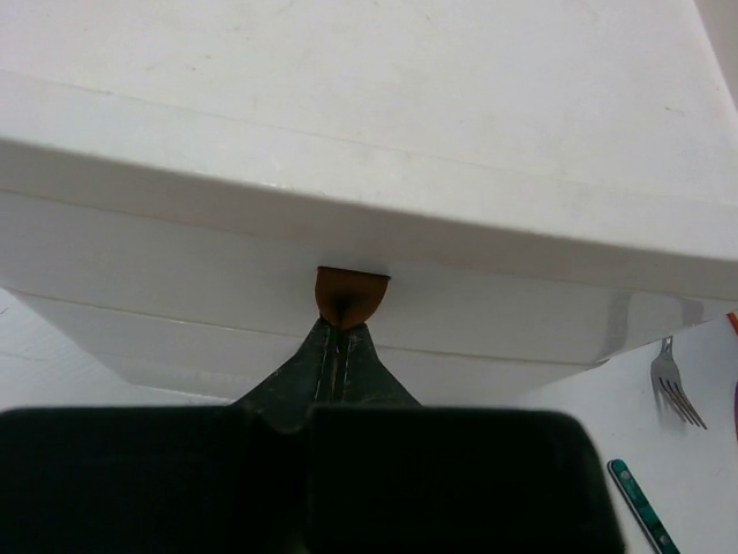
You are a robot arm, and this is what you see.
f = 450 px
Prompt: I'd like to know how much farther pixel (649,117) is than pixel (166,92) from where the camera is.
1. 2.6 centimeters
2. 0.7 centimeters
3. 1.4 centimeters
Response: 1. 2.6 centimeters

Prompt: How far away does pixel (563,100) sit from the point where this was shot?
1. 59.2 centimeters
2. 14.1 centimeters
3. 28.9 centimeters
Response: 2. 14.1 centimeters

Prompt: Is the camera closer to pixel (724,237) than to pixel (183,392)?
1. No
2. Yes
Response: 2. Yes

